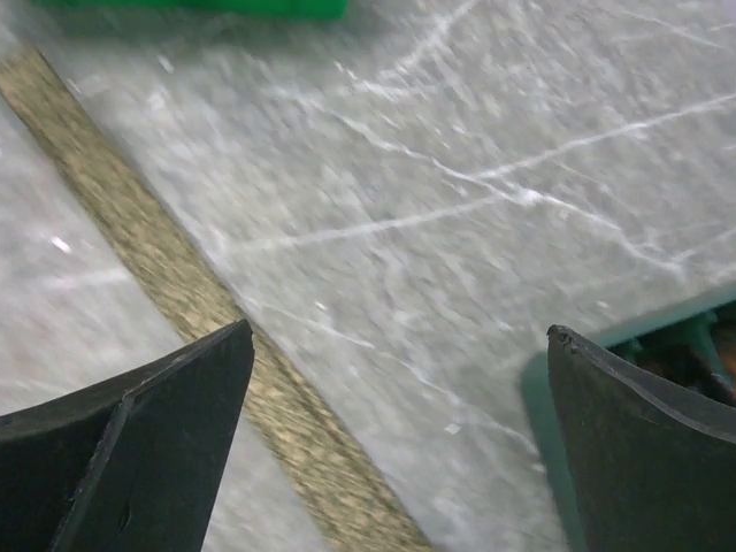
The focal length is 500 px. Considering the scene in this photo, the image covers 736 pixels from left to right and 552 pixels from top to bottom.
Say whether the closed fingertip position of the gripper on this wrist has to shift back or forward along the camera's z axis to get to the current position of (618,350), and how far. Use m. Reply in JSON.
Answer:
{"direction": "forward", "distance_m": 0.156}

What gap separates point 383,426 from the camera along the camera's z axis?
0.352 m

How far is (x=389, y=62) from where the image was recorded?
15.03 inches

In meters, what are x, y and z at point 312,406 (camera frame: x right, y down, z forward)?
(-0.037, 0.089, 0.347)

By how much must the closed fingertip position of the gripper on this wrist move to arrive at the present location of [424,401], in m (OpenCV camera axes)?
(0.033, 0.072, 0.207)

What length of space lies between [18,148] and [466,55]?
32.3 cm

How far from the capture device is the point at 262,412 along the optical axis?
342 millimetres

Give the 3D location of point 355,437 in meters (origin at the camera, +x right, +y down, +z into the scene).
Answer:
(-0.008, 0.113, 0.350)

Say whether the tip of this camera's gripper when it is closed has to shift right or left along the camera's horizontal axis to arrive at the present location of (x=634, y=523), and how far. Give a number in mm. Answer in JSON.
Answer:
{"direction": "right", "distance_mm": 39}

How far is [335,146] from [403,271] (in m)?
0.105

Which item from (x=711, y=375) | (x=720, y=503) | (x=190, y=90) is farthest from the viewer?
(x=190, y=90)

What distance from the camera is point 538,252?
0.377 meters

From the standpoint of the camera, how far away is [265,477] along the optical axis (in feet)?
1.118

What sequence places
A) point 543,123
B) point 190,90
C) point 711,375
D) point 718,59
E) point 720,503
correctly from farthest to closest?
point 718,59 > point 543,123 > point 190,90 > point 711,375 > point 720,503

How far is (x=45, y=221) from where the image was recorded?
34.5 centimetres

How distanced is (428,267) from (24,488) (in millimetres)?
314

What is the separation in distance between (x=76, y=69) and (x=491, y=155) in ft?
0.984

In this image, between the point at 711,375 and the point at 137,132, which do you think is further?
the point at 137,132

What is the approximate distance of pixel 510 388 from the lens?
1.193ft

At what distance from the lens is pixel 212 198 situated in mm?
358

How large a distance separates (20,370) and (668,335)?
1.401ft

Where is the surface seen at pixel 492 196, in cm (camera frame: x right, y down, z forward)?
(9.7, -6.2, 37.9)

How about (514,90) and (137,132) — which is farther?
(514,90)

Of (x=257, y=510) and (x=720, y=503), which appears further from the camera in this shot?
(x=257, y=510)

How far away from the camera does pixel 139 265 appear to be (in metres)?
0.337

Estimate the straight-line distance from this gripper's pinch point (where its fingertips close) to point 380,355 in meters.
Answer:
0.211

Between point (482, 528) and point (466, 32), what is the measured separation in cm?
37.8
